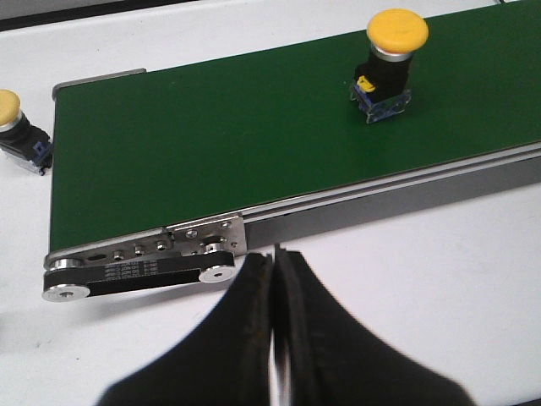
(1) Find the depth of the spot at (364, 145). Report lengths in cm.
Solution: 31.0 cm
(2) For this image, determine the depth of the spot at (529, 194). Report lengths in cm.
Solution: 36.2 cm
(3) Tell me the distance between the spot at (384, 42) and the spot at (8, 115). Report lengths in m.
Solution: 0.292 m
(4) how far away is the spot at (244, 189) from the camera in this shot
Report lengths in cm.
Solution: 29.5 cm
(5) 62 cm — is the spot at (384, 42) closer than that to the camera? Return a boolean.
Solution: true
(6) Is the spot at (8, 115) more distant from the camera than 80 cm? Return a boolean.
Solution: false
